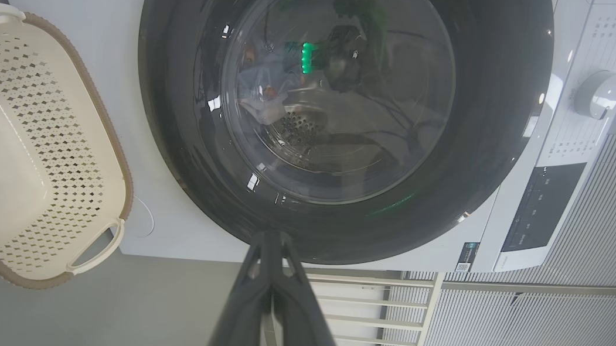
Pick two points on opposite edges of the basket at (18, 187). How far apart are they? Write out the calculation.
True size ~ 28.8 cm
Opposite edges: (18, 10), (18, 284)
Apparent size = 284 - 10 = 274 px
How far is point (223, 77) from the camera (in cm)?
37.0
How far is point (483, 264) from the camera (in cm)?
44.6
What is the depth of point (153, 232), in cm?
52.9
